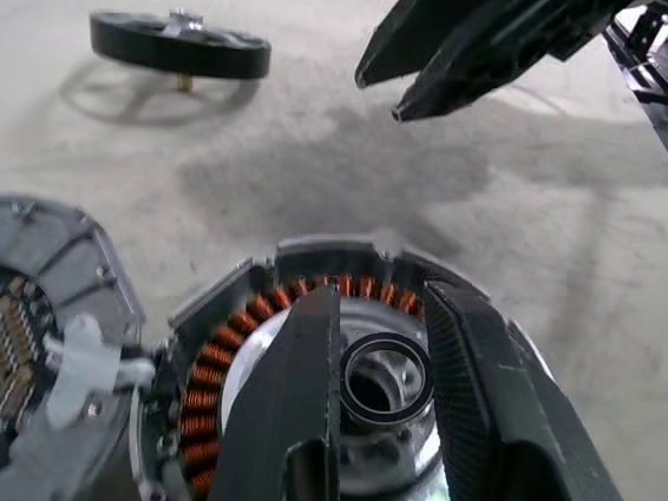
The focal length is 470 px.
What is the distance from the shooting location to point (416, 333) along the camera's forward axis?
4.68 inches

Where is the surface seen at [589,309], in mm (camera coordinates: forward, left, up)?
(158, -88, -20)

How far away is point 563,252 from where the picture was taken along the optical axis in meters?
0.179

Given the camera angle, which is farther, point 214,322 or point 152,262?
point 152,262

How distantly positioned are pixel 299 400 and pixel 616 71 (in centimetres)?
35.4

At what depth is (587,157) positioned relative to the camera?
0.763 ft

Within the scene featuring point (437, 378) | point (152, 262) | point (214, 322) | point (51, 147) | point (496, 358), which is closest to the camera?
point (496, 358)

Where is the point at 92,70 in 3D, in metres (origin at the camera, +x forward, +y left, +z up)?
(0.243, 0.125, 0.094)

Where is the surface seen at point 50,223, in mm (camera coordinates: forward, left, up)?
(114, 69, 7)

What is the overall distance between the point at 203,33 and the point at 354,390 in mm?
177

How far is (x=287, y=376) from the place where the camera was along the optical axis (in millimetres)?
71

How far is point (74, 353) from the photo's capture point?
9.6 cm

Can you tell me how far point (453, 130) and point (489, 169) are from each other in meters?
0.033

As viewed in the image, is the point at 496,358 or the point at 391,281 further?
the point at 391,281

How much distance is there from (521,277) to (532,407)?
11.3 centimetres

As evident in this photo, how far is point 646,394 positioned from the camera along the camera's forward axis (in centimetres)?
13.5

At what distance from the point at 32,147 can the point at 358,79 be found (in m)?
0.136

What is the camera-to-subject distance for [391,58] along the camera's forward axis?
0.540 feet

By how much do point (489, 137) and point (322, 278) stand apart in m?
0.148

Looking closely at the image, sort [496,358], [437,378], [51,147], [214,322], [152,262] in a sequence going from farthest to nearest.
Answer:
[51,147], [152,262], [214,322], [437,378], [496,358]

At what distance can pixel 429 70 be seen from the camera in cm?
15.0

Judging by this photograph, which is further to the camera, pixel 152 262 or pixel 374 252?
pixel 152 262

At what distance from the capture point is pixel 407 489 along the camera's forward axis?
3.63 inches
